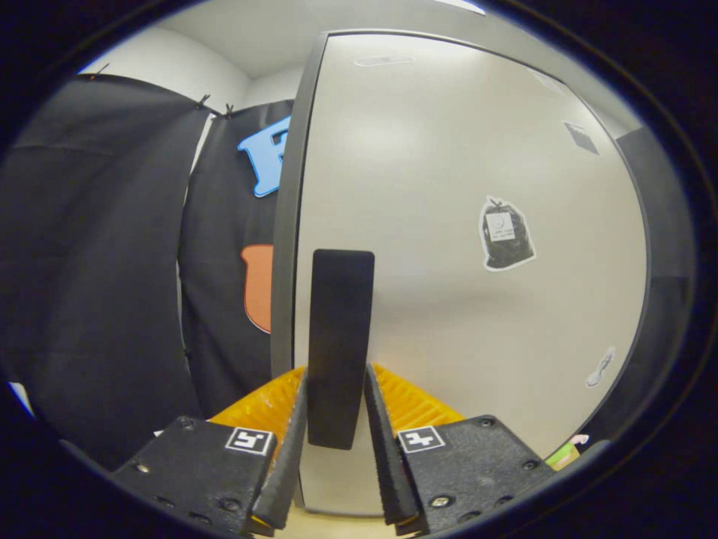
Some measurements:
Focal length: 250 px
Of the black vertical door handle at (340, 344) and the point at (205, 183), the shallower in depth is the black vertical door handle at (340, 344).
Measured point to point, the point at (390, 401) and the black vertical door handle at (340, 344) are 5 cm apart.
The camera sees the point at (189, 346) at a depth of 72 cm.
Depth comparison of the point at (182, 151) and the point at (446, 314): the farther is the point at (182, 151).
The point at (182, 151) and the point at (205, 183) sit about 21 cm from each other.
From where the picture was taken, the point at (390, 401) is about 9 cm away.
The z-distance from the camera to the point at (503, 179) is 15 cm.
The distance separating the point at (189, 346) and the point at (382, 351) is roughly 93 cm.
